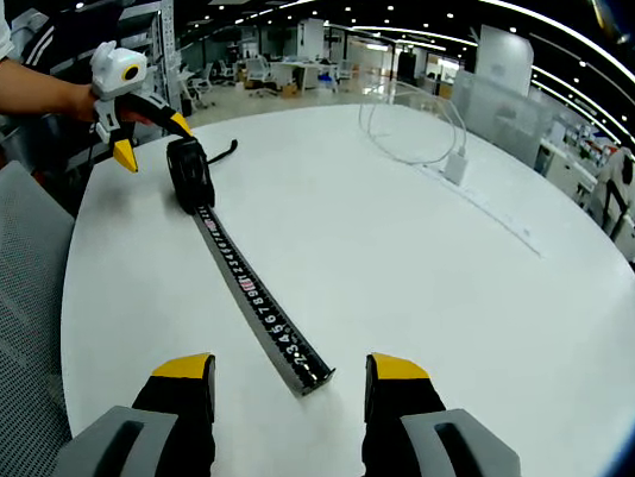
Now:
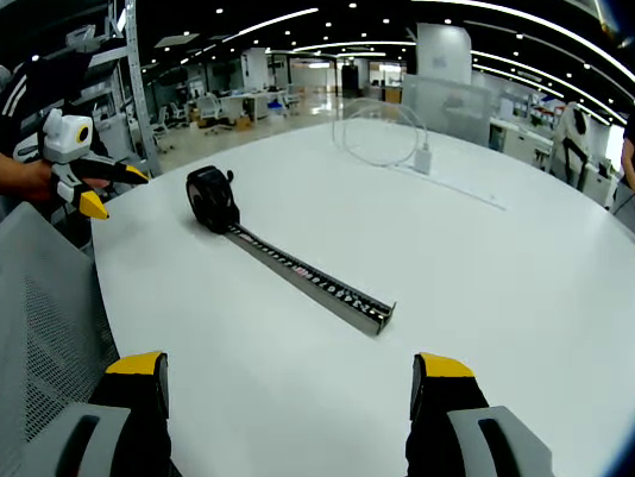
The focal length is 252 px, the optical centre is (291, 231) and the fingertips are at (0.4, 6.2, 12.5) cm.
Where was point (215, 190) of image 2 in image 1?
[187, 166]
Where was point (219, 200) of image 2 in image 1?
[189, 177]
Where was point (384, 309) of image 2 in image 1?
[322, 369]
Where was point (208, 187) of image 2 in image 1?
[180, 161]
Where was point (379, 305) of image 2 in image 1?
[317, 360]
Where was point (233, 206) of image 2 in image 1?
[209, 185]
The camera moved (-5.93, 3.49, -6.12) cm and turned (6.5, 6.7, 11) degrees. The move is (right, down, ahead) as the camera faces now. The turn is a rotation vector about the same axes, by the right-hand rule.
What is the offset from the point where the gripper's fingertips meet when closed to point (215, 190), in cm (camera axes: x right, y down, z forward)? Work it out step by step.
In image 1: (187, 166)
Lens distortion: too large to triangulate
Depth by eye ≈ 32.2 cm
Right of the camera ≈ -10.1 cm
Down from the camera ≈ -5.4 cm
Offset = (right, down, depth) - fingertips = (-10.1, -5.4, 32.2) - (0.4, 6.2, 12.5) = (-10.5, -11.6, 19.7) cm
Between the fingers? no
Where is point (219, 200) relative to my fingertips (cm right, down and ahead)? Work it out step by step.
In image 1: (189, 177)
Lens distortion: small
With the camera's turn undone = (189, 177) rotated by (-6.5, -6.7, -11) degrees = (148, 228)
Disparity in x = 148 - 219 = -71 px
Pixels from centre = 148 - 291 = -143 px
Depth = (focal length · move right - pixels from centre · move ahead) / disparity = (252 · (-5.93) - (-143) · (-6.12)) / (-71) = (-1494.36 - 875.16) / (-71) = -2369.52 / (-71) = 33.4 cm
Right of the camera ≈ -10.0 cm
Down from the camera ≈ -4.2 cm
Offset = (right, down, depth) - fingertips = (-10.0, -4.2, 33.4) - (0.4, 6.2, 12.5) = (-10.4, -10.4, 20.9) cm
Between the fingers? no
